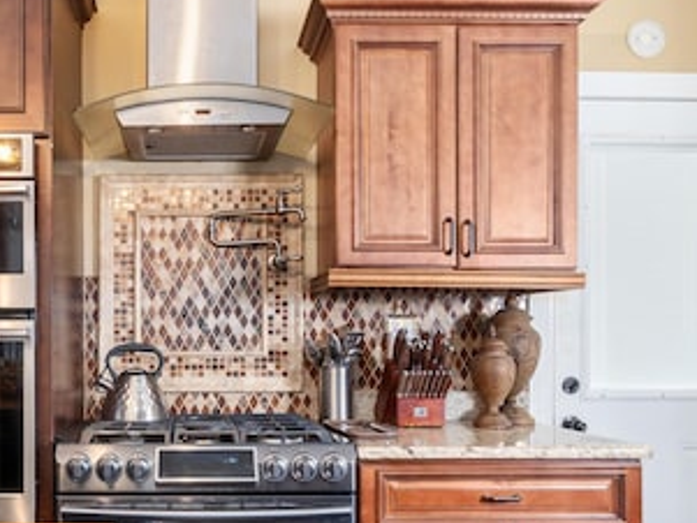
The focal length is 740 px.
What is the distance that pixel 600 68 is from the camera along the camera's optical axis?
310cm

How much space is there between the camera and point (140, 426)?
2129mm

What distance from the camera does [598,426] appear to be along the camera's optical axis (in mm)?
2923

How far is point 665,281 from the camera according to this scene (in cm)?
306

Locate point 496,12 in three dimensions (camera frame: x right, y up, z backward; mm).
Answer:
(424, 747, -2511)

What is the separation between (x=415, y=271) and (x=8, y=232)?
1.23 m

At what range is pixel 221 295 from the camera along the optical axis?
2.66 metres

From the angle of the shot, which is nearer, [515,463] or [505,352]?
[515,463]

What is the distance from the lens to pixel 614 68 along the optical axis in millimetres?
3109

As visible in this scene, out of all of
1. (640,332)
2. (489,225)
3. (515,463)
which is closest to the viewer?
(515,463)

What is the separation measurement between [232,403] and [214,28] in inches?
50.8

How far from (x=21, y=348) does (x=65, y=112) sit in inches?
32.7

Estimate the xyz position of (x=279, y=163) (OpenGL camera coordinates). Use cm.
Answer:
(-27, 35, -277)

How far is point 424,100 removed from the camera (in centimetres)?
245

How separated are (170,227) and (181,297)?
256mm

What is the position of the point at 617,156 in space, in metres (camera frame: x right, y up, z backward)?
(0.96, 0.37, -3.07)

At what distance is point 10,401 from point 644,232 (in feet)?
7.75

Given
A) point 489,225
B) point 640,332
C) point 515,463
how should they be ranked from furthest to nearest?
1. point 640,332
2. point 489,225
3. point 515,463

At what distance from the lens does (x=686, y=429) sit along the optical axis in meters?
3.01

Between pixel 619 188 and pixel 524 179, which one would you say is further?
pixel 619 188

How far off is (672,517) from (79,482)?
222 centimetres

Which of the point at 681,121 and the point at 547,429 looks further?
the point at 681,121

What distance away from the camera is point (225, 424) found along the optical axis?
2.23m
